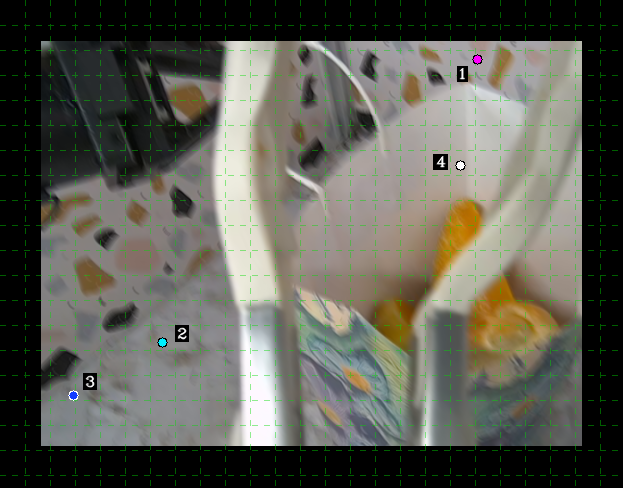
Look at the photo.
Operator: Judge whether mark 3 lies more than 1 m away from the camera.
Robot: No
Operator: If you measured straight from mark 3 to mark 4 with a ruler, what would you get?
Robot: Approximately 0.509 m
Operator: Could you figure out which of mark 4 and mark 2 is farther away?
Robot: Mark 2
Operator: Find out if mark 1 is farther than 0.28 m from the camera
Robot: Yes
